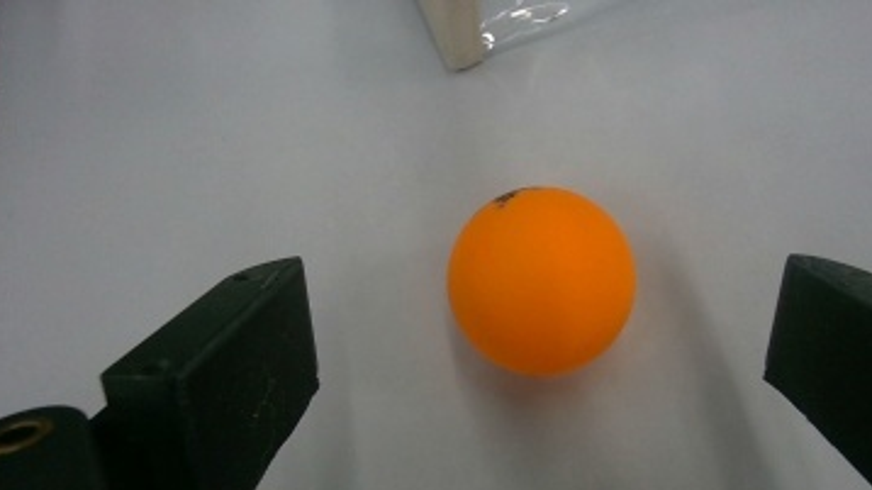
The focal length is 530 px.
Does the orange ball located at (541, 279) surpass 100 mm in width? No.
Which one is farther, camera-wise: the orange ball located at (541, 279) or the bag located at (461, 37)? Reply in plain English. My answer is the bag.
